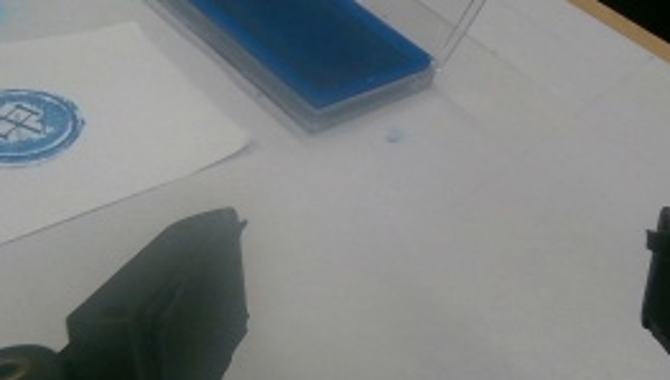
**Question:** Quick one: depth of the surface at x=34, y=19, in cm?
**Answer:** ~27.4 centimetres

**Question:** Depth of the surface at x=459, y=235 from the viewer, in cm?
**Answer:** ~22.6 centimetres

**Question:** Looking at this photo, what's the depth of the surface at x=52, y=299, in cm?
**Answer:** ~17.5 centimetres

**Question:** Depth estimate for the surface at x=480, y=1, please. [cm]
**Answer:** ~28.1 centimetres

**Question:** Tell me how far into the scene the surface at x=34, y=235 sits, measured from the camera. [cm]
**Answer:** ~19.0 centimetres

